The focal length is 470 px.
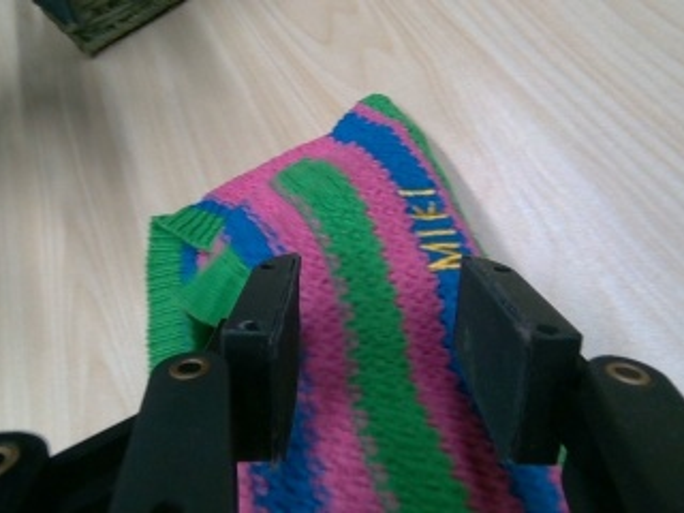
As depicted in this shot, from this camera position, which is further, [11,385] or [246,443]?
[11,385]

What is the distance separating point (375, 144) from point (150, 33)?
0.198m

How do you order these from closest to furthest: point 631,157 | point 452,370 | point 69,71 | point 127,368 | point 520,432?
point 520,432
point 452,370
point 631,157
point 127,368
point 69,71

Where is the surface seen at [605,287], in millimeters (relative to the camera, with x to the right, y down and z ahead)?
(88, 10, 155)

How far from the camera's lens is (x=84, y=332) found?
21.1 cm

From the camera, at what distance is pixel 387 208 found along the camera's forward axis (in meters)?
0.170

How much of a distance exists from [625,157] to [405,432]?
0.430ft

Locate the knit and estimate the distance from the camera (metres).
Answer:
[362, 246], 0.163 metres

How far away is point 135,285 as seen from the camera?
21.3cm

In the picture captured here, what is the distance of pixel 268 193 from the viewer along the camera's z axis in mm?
185

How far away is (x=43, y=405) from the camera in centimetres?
20.0

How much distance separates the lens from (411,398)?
12.5 cm

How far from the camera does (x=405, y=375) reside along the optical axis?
0.428 ft

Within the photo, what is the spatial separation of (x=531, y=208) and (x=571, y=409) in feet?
0.384

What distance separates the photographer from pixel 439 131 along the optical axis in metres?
0.200

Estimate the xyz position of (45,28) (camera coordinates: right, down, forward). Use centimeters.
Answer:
(-21.8, -16.8, 33.5)

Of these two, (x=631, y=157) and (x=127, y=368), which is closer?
(x=631, y=157)

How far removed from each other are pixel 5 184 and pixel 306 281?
0.228 meters
